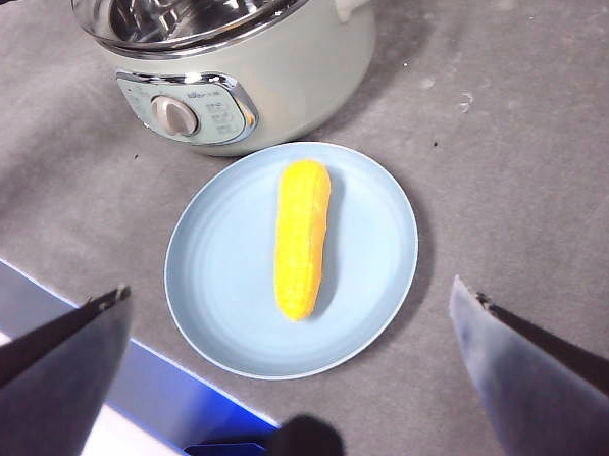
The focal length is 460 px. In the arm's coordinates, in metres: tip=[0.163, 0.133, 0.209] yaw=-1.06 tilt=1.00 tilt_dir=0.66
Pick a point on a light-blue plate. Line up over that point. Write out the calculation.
Light-blue plate: pixel (225, 313)
Where the gripper would land: (365, 429)
Offset right in the picture ≈ -0.102 m
Offset up in the picture ≈ 0.084 m
Picture right, in the arm's axes = (cos(yaw), sin(yaw)) = (cos(-1.06), sin(-1.06)) = (0.489, -0.872)
Picture up, in the arm's axes = (-sin(yaw), cos(yaw)) = (0.872, 0.489)
Move = offset right × picture right + offset up × picture up = -0.102 × (0.489, -0.872) + 0.084 × (0.872, 0.489) = (0.023, 0.130) m
New position = tip + move = (0.163, 0.133) + (0.023, 0.130) = (0.186, 0.263) m
Distance to move = √(0.023² + 0.130²) = 0.132 m
Lined up before the move (within 0.02 m)? 0.132 ≥ 0.02, so no
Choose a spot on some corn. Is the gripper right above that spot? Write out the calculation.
Corn: pixel (305, 186)
Where the gripper would land: (365, 429)
Offset right in the picture ≈ -0.029 m
Offset up in the picture ≈ 0.170 m
Picture right, in the arm's axes = (cos(yaw), sin(yaw)) = (cos(-1.06), sin(-1.06)) = (0.489, -0.872)
Picture up, in the arm's axes = (-sin(yaw), cos(yaw)) = (0.872, 0.489)
Move = offset right × picture right + offset up × picture up = -0.029 × (0.489, -0.872) + 0.170 × (0.872, 0.489) = (0.134, 0.108) m
New position = tip + move = (0.163, 0.133) + (0.134, 0.108) = (0.297, 0.241) m
Distance to move = √(0.134² + 0.108²) = 0.172 m
Lined up (within 0.02 m)? 0.172 ≥ 0.02, so no
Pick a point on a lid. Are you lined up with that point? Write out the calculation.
Lid: pixel (136, 7)
Where the gripper would land: (365, 429)
Offset right in the picture ≈ -0.182 m
Offset up in the picture ≈ 0.361 m
Picture right, in the arm's axes = (cos(yaw), sin(yaw)) = (cos(-1.06), sin(-1.06)) = (0.489, -0.872)
Picture up, in the arm's axes = (-sin(yaw), cos(yaw)) = (0.872, 0.489)
Move = offset right × picture right + offset up × picture up = -0.182 × (0.489, -0.872) + 0.361 × (0.872, 0.489) = (0.226, 0.335) m
New position = tip + move = (0.163, 0.133) + (0.226, 0.335) = (0.389, 0.468) m
Distance to move = √(0.226² + 0.335²) = 0.404 m
Lined up (within 0.02 m)? 0.404 ≥ 0.02, so no
